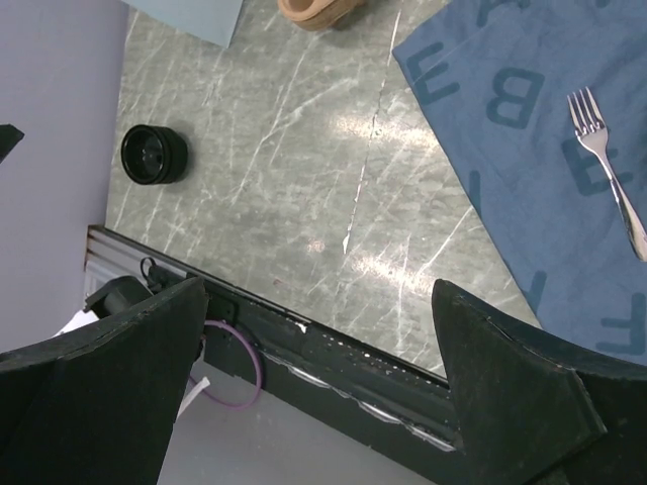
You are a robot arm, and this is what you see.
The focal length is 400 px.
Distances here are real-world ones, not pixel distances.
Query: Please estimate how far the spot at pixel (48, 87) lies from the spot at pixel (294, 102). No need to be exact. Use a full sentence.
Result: Between the spot at pixel (48, 87) and the spot at pixel (294, 102), the distance is 43 centimetres.
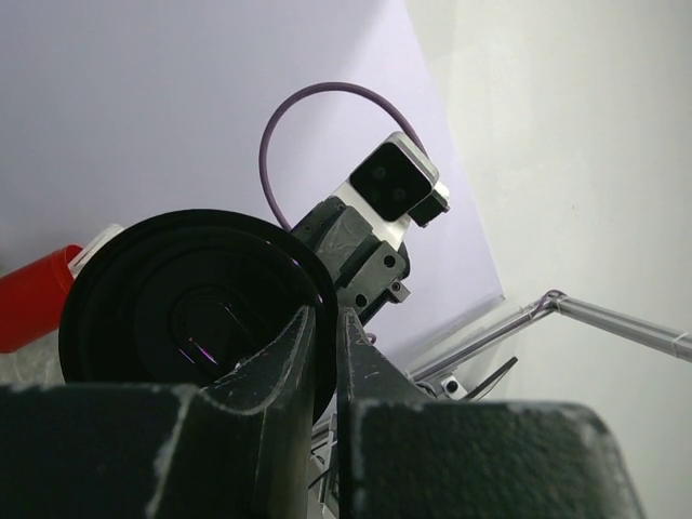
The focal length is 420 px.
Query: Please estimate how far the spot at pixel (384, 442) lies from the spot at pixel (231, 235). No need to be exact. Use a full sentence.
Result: Between the spot at pixel (384, 442) and the spot at pixel (231, 235), the distance is 12 centimetres.
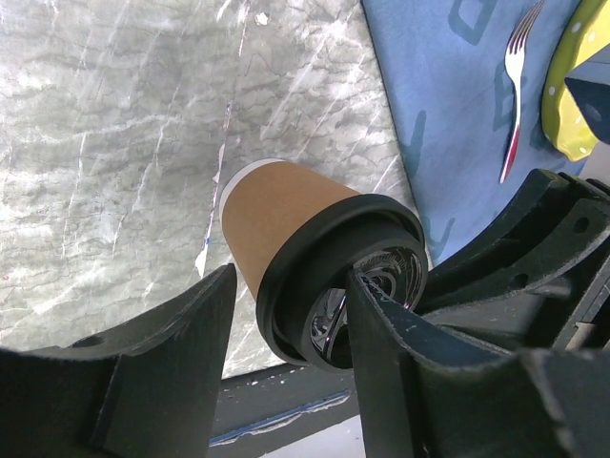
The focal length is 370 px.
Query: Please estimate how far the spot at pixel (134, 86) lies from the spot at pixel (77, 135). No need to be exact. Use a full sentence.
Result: Between the spot at pixel (134, 86) and the spot at pixel (77, 135), the distance is 3 centimetres.
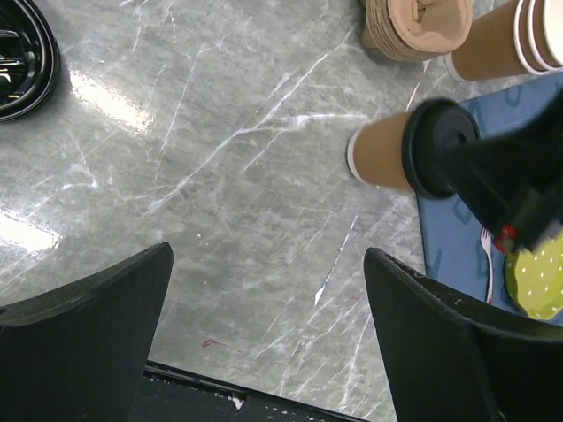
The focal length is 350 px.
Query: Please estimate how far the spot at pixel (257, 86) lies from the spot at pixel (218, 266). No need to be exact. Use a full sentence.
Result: Between the spot at pixel (257, 86) and the spot at pixel (218, 266), the distance is 17 centimetres.
